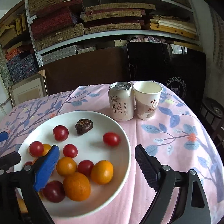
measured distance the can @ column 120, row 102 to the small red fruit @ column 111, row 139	8.9 cm
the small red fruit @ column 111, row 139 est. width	3.3 cm
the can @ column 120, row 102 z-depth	23.4 cm
